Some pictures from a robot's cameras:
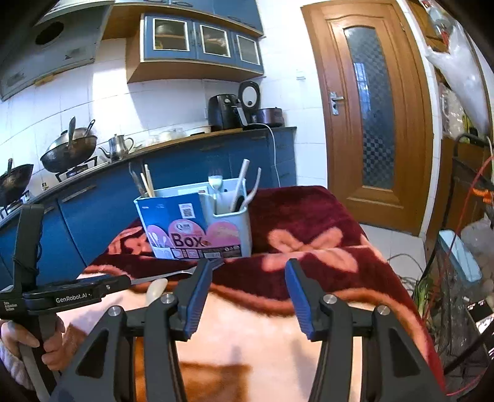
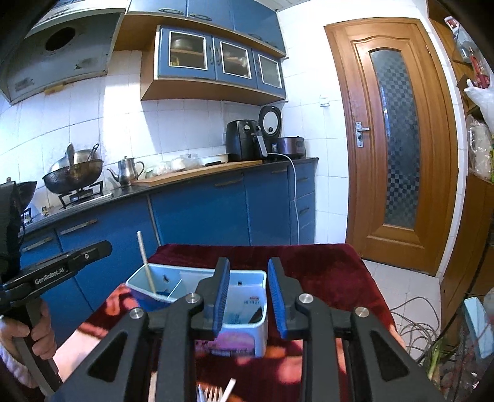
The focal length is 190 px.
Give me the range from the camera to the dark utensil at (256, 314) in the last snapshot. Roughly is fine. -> About 20 cm.
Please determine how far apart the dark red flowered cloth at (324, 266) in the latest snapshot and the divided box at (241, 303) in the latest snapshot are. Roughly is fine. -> About 24 cm.
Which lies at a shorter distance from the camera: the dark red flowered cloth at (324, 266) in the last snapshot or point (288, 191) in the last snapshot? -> The dark red flowered cloth at (324, 266) in the last snapshot.
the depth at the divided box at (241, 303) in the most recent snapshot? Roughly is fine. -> About 24 cm.
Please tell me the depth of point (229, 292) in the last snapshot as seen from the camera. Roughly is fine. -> About 24 cm.
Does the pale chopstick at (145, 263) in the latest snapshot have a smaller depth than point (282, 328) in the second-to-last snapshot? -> No.
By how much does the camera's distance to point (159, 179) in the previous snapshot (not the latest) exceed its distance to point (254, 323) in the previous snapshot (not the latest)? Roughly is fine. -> About 54 cm.
